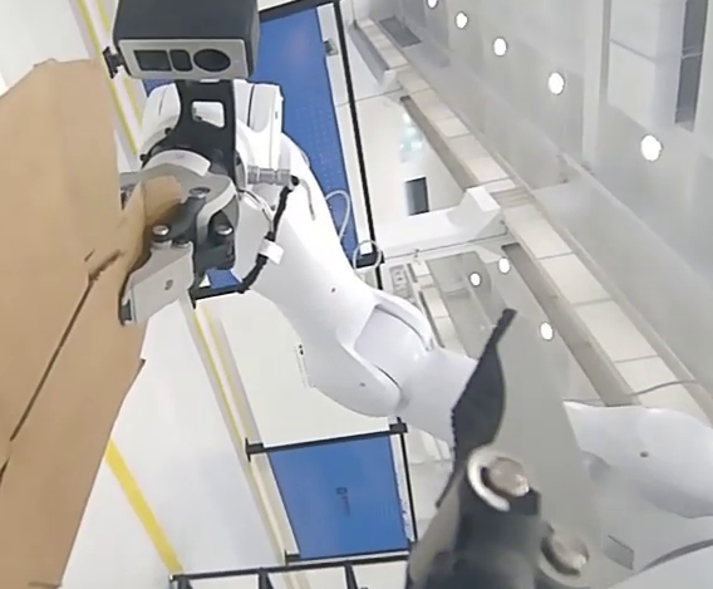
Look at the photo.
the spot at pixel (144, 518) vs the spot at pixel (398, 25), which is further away the spot at pixel (398, 25)
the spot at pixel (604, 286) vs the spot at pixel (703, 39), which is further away the spot at pixel (604, 286)
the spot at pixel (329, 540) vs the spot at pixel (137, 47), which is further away the spot at pixel (329, 540)
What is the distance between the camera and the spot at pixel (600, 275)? 6.24 m
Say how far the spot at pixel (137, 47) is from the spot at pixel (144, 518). 2.33 m
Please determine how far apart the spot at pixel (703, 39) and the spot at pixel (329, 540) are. 4.53 m
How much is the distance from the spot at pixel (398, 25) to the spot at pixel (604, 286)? 3.64 m
